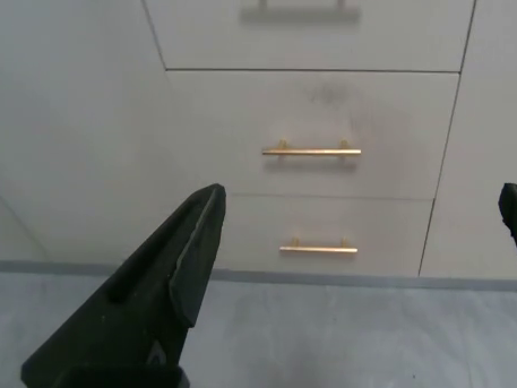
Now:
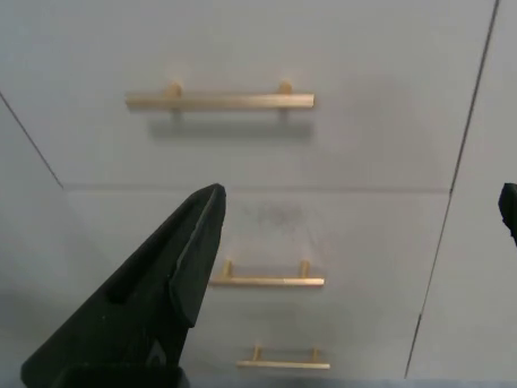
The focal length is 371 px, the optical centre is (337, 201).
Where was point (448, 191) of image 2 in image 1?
[457, 68]
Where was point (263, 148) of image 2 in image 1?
[325, 24]
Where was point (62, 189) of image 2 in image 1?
[174, 61]
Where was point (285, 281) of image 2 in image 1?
[330, 149]
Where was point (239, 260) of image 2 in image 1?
[294, 134]
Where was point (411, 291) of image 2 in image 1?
[426, 172]
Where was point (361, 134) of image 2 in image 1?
[396, 13]
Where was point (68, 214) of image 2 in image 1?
[173, 85]
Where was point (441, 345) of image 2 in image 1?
[449, 239]
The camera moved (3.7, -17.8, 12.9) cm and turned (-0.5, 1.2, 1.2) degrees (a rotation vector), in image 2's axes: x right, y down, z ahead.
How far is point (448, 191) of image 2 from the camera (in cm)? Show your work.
Same point in image 1: (457, 68)
Lens distortion: small
Without the rotation = (457, 68) rotated by (0.5, -1.2, -1.2) degrees = (446, 63)
Disparity in y = 63 - 191 = -128 px
Pixels from centre = 63 - 201 = -138 px
Depth = (focal length * move down - pixels from centre * move ahead) / disparity = (371 * (-17.8) - (-138) * 12.9) / (-128) = (-6603.8 - (-1780.2)) / (-128) = -4823.6 / (-128) = 37.7 cm
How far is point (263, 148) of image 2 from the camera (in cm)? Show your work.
Same point in image 1: (325, 24)
Lens distortion: small
Without the rotation = (325, 24) rotated by (0.5, -1.2, -1.2) degrees = (313, 20)
Disparity in y = 20 - 148 = -128 px
Pixels from centre = 20 - 201 = -181 px
Depth = (focal length * move down - pixels from centre * move ahead) / disparity = (371 * (-17.8) - (-181) * 12.9) / (-128) = (-6603.8 - (-2334.9)) / (-128) = -4268.9 / (-128) = 33.4 cm
